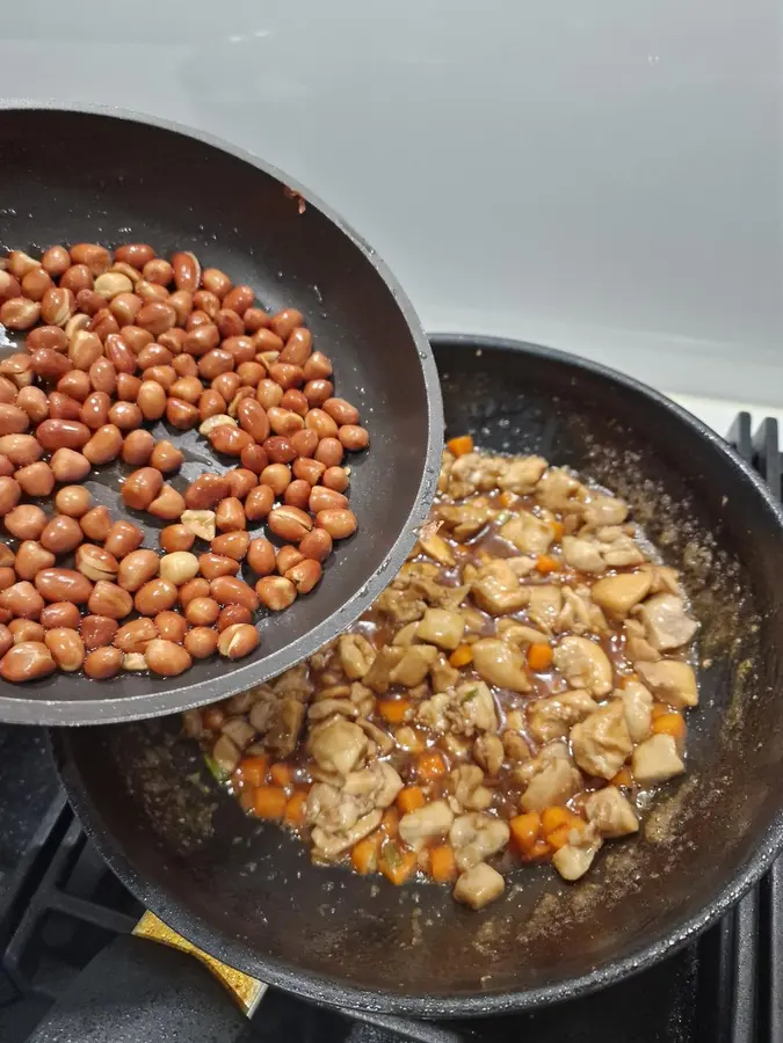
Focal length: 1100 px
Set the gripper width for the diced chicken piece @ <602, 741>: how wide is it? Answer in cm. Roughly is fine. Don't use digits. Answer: two centimetres
